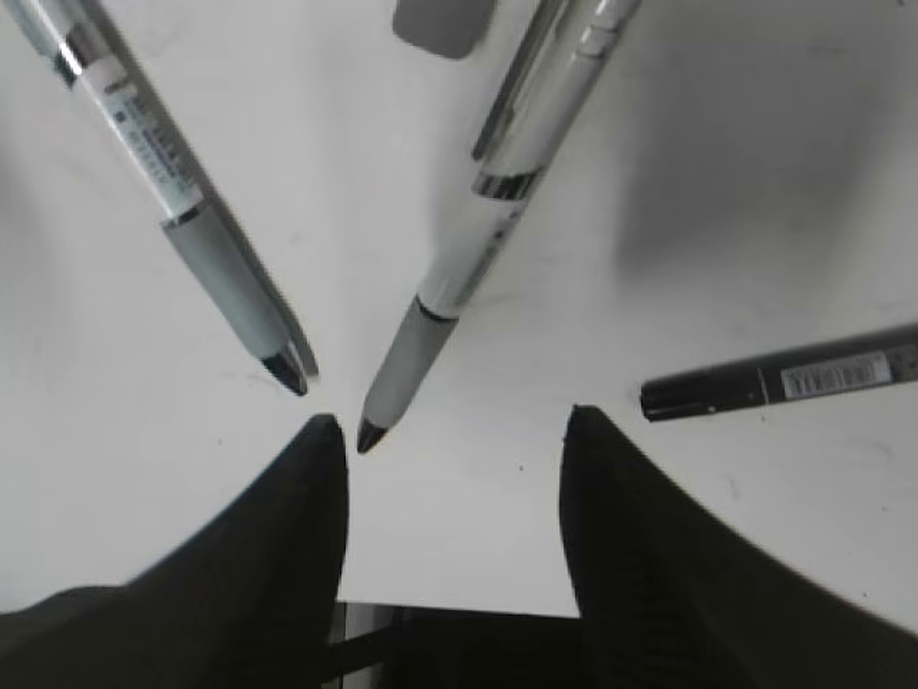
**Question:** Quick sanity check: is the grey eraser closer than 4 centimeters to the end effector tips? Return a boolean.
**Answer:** false

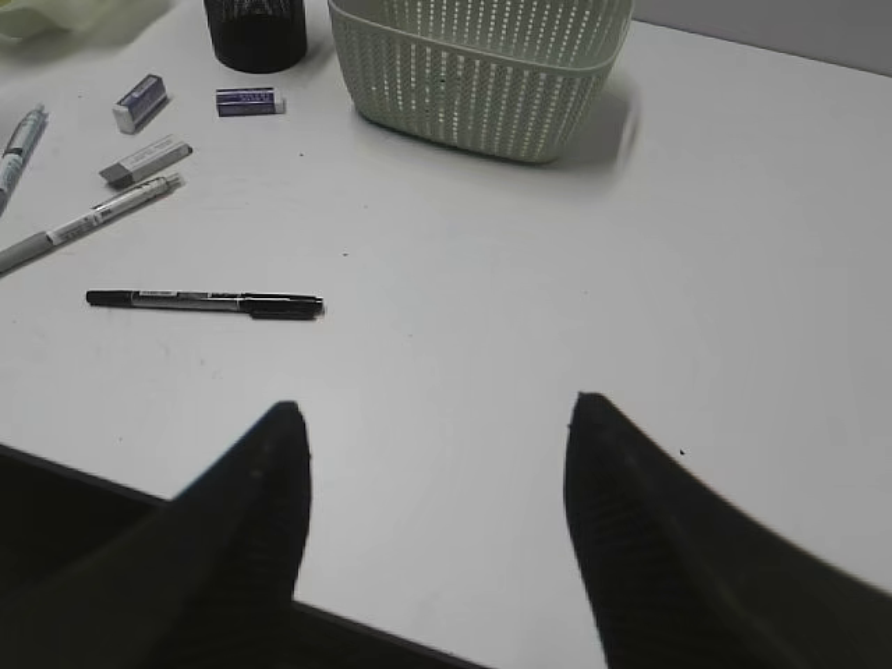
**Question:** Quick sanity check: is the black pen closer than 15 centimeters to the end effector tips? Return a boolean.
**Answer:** false

